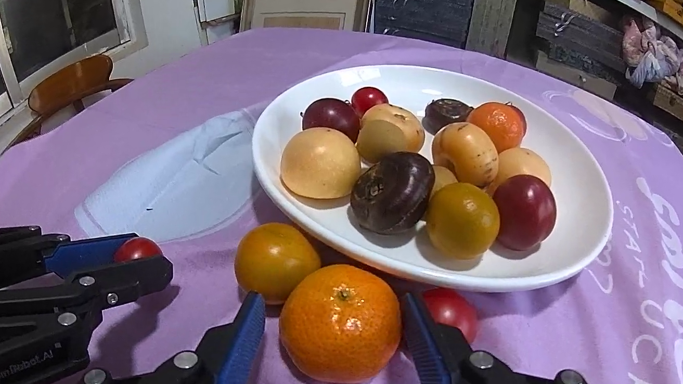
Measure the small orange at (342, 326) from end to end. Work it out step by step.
True size ≈ 4.4 cm
Opposite edges: (290, 295), (392, 356)
Size in pixels = √((392 - 290)² + (356 - 295)²) = 119 px
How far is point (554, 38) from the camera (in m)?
0.81
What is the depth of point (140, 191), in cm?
20.8
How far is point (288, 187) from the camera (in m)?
0.18
